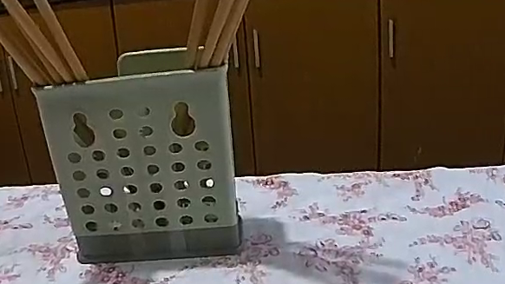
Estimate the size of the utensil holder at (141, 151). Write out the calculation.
True size ~ 15.4 cm
Edges: (127, 53), (147, 259)
Size in pixels = sqrt((147 - 127)**2 + (259 - 53)**2) = 207 px
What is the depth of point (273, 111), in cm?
154.2
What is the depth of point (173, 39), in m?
1.459
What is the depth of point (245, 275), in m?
0.367
